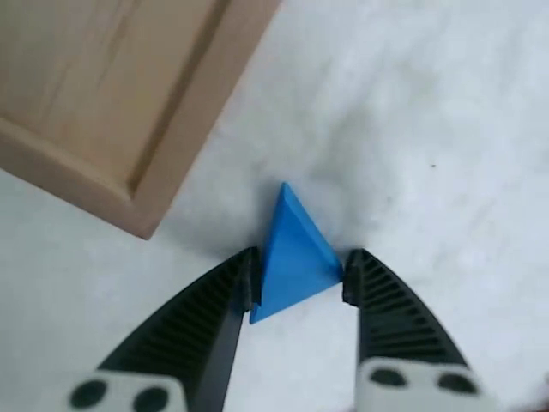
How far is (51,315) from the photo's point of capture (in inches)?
5.52

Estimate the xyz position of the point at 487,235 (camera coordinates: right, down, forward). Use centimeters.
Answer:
(6.6, 0.9, 12.5)

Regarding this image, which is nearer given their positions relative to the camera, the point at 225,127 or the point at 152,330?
the point at 152,330

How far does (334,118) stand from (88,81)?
0.221 feet

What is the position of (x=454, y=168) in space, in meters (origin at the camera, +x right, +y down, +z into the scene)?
(0.051, -0.011, 0.116)

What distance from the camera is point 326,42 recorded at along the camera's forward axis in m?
0.103

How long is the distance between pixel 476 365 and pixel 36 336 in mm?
165

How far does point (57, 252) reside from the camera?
12.9cm

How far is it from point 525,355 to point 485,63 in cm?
10.8

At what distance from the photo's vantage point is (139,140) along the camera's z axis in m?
0.109

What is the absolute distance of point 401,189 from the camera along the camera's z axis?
120 mm

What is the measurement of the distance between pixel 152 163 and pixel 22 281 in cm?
7.0

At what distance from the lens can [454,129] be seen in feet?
0.366

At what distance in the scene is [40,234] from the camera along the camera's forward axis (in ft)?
0.415

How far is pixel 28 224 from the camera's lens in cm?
12.5

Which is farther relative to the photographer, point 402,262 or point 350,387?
point 350,387

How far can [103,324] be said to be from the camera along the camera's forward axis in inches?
5.58

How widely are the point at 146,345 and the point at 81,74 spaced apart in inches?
2.82

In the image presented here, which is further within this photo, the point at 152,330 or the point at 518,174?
the point at 518,174

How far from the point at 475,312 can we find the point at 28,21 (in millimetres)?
161

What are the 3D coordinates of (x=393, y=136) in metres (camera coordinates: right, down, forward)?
(0.032, -0.020, 0.113)

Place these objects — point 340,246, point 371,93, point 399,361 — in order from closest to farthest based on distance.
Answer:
point 399,361, point 371,93, point 340,246

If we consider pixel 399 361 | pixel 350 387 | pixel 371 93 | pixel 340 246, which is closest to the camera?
pixel 399 361
